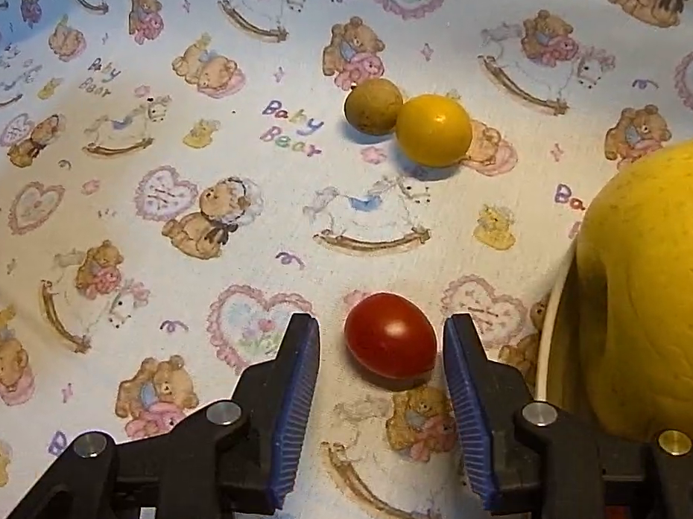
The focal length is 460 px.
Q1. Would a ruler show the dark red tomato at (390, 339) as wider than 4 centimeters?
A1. no

